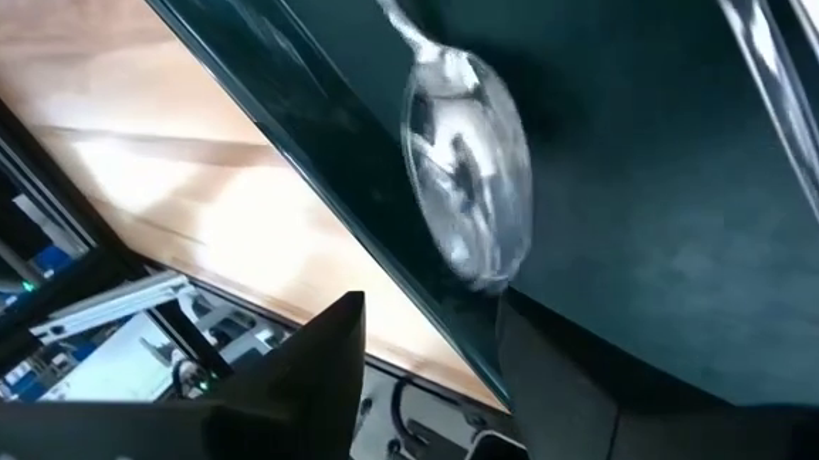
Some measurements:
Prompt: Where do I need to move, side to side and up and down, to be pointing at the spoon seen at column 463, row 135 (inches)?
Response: right 0.2, up 1.6

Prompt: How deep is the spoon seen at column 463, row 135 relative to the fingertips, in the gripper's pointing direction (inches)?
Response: 0.2

